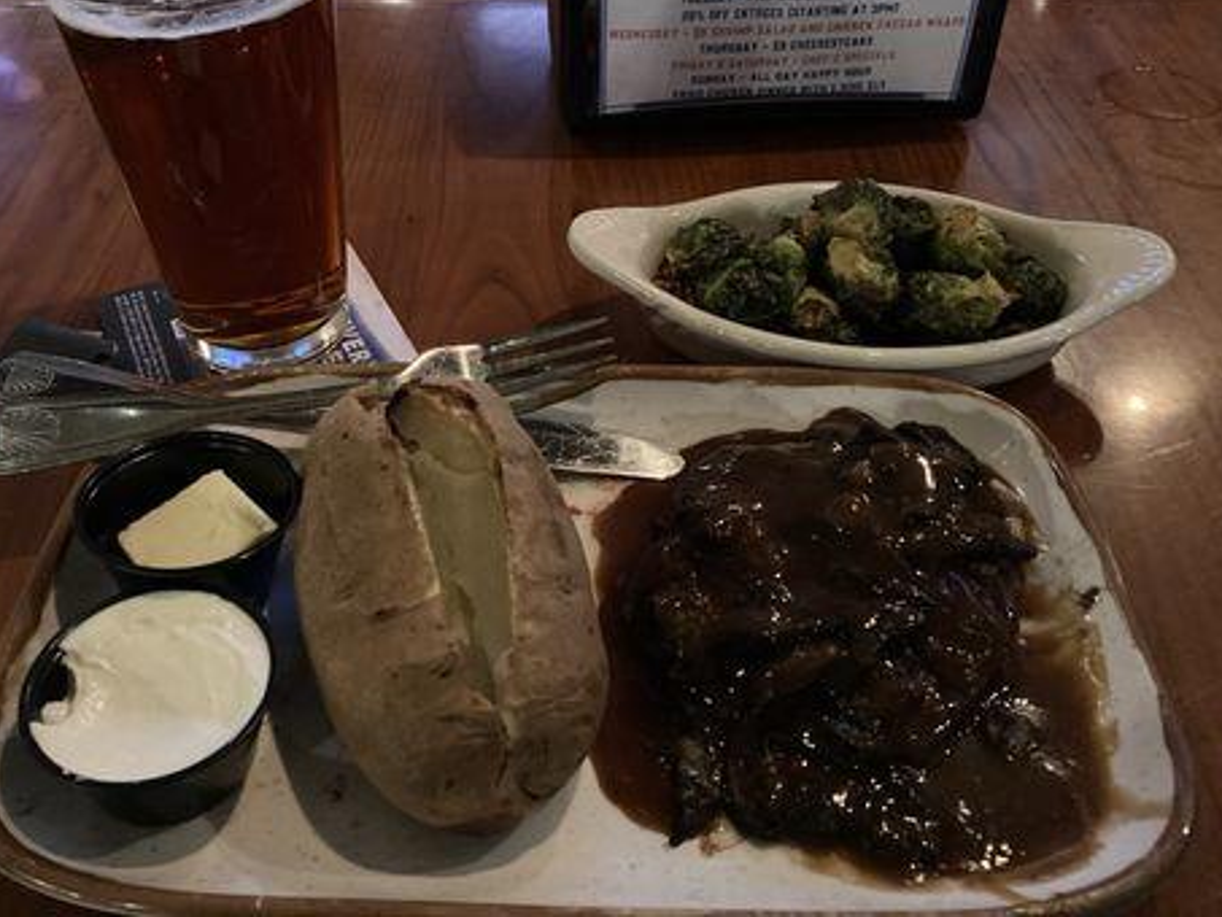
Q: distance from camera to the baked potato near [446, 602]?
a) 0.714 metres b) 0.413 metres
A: b
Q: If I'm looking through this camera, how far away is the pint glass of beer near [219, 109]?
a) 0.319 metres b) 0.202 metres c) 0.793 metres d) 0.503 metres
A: d
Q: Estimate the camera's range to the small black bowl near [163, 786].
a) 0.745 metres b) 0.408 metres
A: b
